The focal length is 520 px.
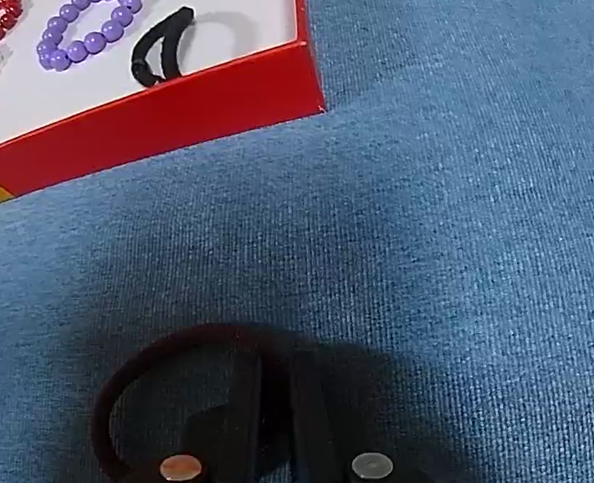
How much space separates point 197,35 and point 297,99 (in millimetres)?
68

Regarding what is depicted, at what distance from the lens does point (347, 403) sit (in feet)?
0.389

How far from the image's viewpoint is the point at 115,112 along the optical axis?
14.8 cm

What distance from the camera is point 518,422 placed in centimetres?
10.7

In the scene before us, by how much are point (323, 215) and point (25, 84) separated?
0.168m

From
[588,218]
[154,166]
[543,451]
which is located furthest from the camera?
[154,166]

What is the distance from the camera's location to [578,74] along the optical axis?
0.485 feet

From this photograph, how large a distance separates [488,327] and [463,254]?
0.068 feet

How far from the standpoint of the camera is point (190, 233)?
0.499 feet

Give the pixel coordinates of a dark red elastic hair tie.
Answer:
(126, 397)

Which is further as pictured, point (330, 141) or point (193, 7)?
point (193, 7)

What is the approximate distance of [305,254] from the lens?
0.460 ft

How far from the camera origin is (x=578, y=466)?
9.8 centimetres

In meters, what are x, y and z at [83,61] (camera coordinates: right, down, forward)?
(-0.095, -0.081, 0.207)

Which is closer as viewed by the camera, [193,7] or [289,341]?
[289,341]

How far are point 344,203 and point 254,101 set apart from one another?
43mm

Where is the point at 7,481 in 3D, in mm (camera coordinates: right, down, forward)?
(-89, 75, 128)

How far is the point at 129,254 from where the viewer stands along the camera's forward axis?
0.154m
